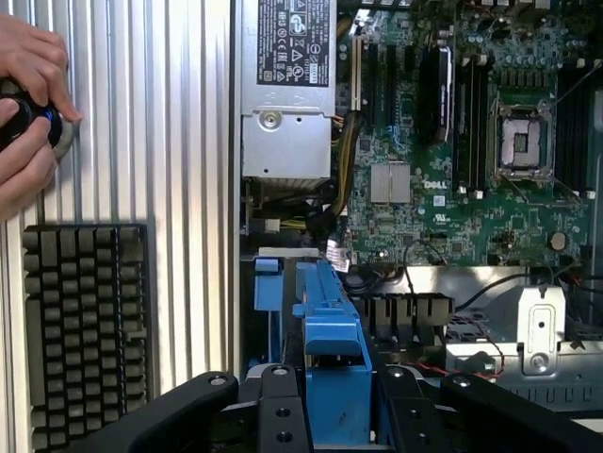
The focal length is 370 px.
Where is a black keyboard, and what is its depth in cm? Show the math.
Position in the image: (87, 288)
Opposite edges: (27, 339), (148, 334)
Apparent size = √((148 − 27)² + (339 − 334)²) = 121 px
Real size ≈ 12.3 cm
Distance = focal length × real size ÷ apparent size = 370 × 12.3 ÷ 121 = 37.6 cm
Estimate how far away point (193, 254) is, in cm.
43.2
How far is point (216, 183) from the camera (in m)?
0.431
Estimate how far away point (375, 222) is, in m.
0.421
